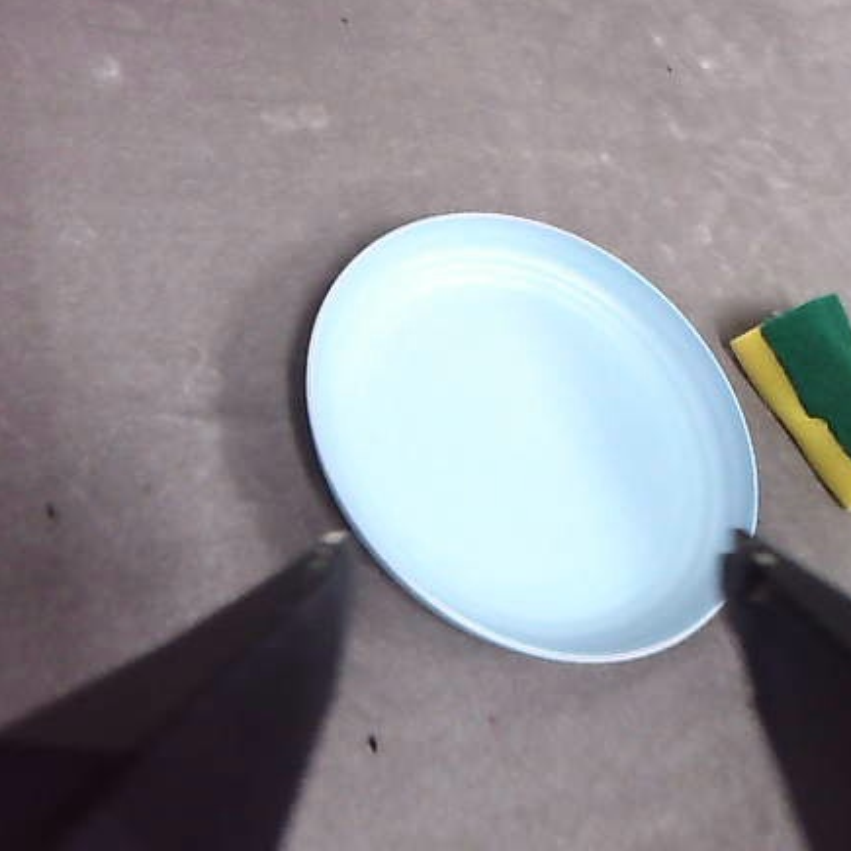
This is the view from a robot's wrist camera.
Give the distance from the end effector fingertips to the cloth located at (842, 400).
approximately 34.7 cm
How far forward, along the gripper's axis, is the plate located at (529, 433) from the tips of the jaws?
approximately 23.1 cm
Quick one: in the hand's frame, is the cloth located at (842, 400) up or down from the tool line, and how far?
down: 9.2 cm
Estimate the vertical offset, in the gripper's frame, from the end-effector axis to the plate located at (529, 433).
down: 8.1 cm
